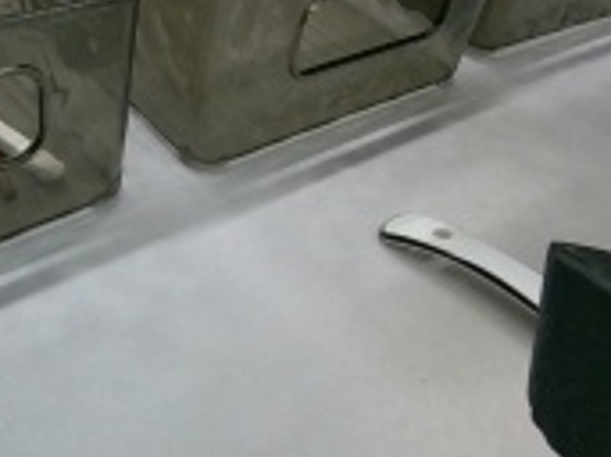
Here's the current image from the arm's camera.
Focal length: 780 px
Q1. Point to the metal handle.
A1. 462,251

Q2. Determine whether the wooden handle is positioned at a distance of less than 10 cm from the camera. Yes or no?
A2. Not in view.

Q3. What distance is there between the surface at 12,91 and the surface at 262,126?
A3. Approximately 9.5 cm.

